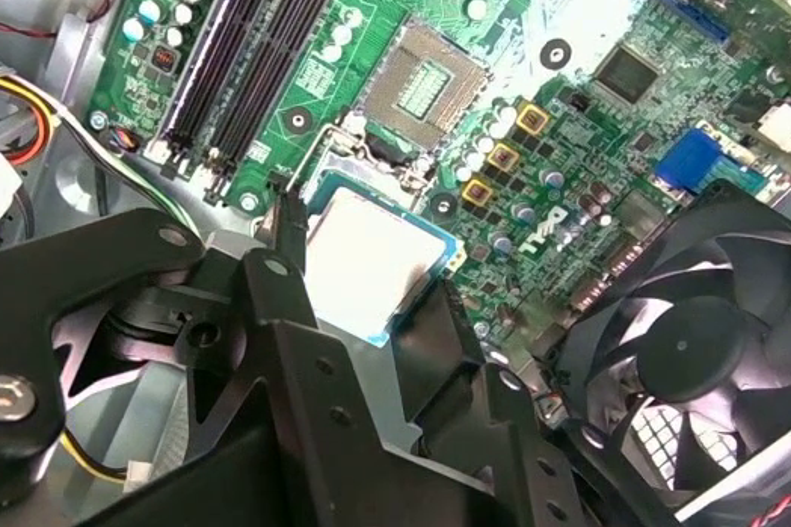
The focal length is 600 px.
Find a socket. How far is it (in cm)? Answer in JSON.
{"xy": [437, 83], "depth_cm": 24.1}
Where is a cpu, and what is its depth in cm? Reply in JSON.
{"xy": [366, 249], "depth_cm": 14.8}
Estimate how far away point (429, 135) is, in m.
0.251
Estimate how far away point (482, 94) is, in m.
0.243
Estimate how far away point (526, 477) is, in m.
0.088
